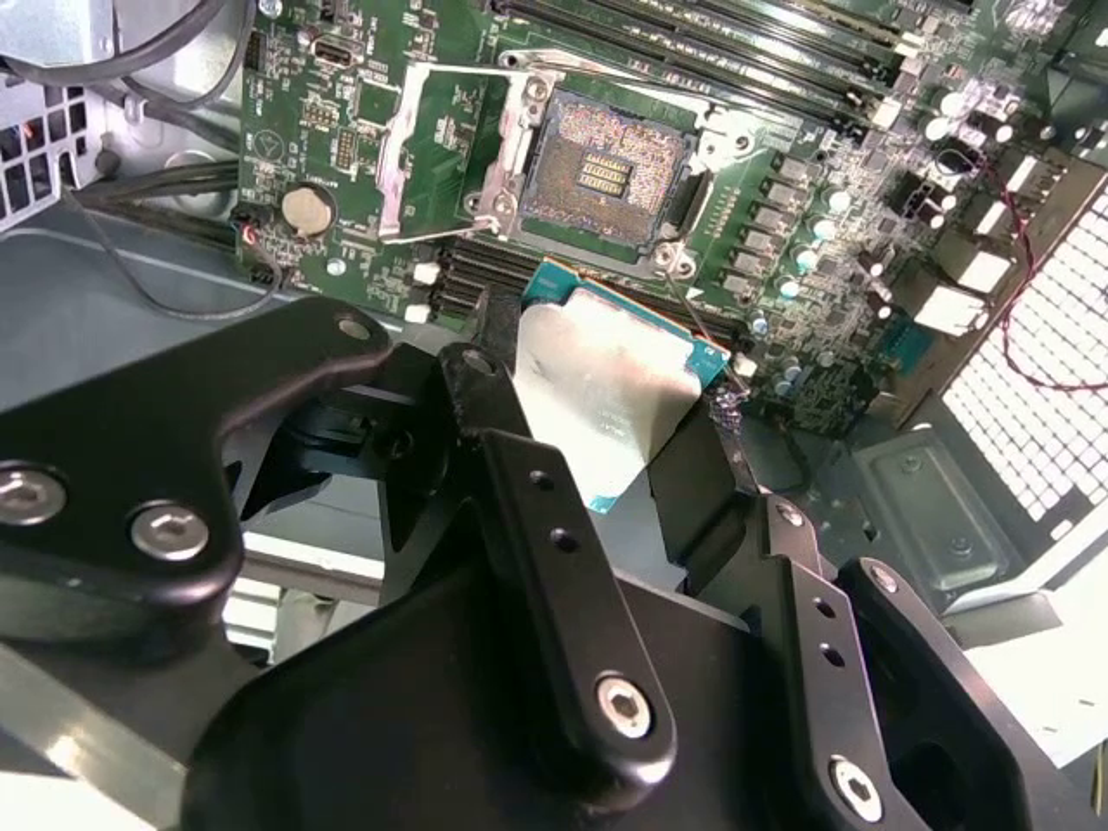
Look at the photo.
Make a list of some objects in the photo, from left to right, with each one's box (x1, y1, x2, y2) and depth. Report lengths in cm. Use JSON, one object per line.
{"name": "black cable", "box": [5, 0, 225, 87], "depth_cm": 20.4}
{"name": "black cable", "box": [81, 201, 237, 254], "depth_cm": 31.0}
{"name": "black cable", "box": [81, 177, 239, 206], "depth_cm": 29.3}
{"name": "black cable", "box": [90, 85, 239, 152], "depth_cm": 28.5}
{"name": "black cable", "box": [121, 0, 256, 113], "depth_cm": 27.5}
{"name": "green motherboard", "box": [241, 0, 1061, 435], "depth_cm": 27.3}
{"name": "black RAM slot", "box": [431, 294, 476, 320], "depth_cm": 30.7}
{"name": "metal CPU socket", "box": [519, 92, 689, 248], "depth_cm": 27.2}
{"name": "black RAM slot", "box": [590, 0, 852, 95], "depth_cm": 24.7}
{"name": "black cable", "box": [774, 419, 814, 495], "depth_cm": 32.5}
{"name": "red wire", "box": [985, 166, 1108, 393], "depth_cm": 25.7}

